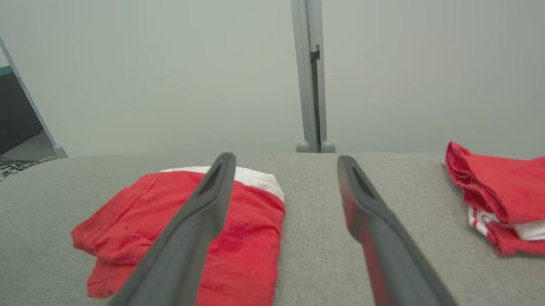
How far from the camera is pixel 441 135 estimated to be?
0.62m

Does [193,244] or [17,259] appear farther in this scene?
[17,259]

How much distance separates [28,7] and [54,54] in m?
0.14

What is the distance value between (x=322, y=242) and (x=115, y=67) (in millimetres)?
809

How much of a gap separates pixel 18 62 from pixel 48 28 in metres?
0.22

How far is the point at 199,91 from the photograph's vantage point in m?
0.74

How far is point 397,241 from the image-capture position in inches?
2.59

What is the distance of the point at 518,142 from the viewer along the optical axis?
22.70 inches

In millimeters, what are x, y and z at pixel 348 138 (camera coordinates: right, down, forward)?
(207, -40, 695)

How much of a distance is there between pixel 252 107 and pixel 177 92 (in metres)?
0.23

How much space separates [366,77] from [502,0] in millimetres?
296

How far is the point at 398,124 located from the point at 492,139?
22.6 cm

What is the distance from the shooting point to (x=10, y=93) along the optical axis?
1.72m

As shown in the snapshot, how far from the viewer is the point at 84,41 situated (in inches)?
30.16

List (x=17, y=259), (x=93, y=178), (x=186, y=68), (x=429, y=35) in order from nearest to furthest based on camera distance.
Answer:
1. (x=17, y=259)
2. (x=93, y=178)
3. (x=429, y=35)
4. (x=186, y=68)

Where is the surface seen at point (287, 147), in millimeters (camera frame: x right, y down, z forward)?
(43, -16, 761)

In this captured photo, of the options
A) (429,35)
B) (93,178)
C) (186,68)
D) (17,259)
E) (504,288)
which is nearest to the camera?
(504,288)

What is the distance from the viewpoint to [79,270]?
0.897ft

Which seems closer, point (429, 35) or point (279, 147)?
point (429, 35)

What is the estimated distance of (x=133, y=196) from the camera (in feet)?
0.81

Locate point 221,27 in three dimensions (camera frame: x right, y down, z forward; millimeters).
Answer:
(-125, -311, 640)

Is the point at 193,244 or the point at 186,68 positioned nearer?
the point at 193,244

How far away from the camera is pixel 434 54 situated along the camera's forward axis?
541 millimetres
